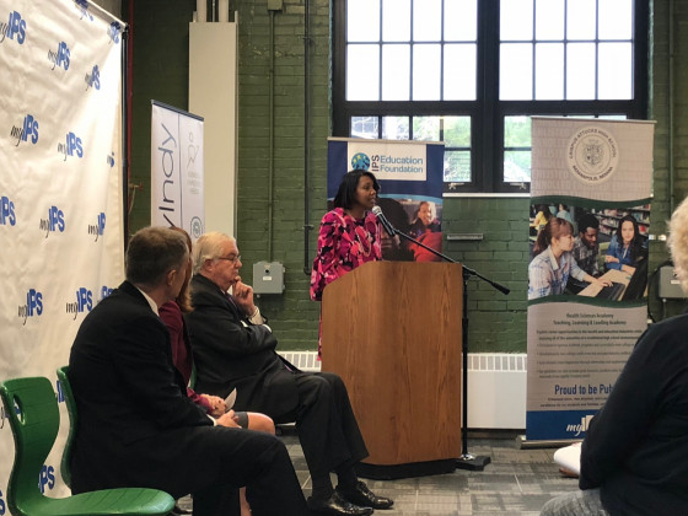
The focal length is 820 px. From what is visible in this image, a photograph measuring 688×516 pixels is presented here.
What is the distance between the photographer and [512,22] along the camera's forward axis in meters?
6.22

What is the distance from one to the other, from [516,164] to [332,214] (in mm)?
2190

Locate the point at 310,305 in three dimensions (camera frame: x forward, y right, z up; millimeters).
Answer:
(6090, -250, -351)

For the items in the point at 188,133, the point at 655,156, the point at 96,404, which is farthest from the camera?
the point at 655,156

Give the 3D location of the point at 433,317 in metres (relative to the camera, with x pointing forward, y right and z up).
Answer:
(4.26, 0.46, -0.31)

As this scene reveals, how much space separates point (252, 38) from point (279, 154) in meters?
0.89

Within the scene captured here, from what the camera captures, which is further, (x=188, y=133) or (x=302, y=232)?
(x=302, y=232)

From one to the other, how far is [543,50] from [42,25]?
403 centimetres

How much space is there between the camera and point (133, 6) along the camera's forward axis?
6192 millimetres

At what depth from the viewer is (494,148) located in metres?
6.19

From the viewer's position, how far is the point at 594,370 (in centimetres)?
515

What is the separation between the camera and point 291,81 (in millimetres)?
6133

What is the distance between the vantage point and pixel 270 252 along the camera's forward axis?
6.12m

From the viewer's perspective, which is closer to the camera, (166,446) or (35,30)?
(166,446)

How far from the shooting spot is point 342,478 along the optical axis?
3.71 metres

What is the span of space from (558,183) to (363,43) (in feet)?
6.83

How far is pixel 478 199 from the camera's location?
600 cm

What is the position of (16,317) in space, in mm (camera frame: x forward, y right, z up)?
(3087, -1217, -222)

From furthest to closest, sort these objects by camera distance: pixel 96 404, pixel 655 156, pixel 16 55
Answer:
pixel 655 156
pixel 16 55
pixel 96 404

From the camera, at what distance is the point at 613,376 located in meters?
5.17

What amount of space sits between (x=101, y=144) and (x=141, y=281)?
1.56 metres

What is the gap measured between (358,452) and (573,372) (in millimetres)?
2000

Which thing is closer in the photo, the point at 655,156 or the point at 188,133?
the point at 188,133
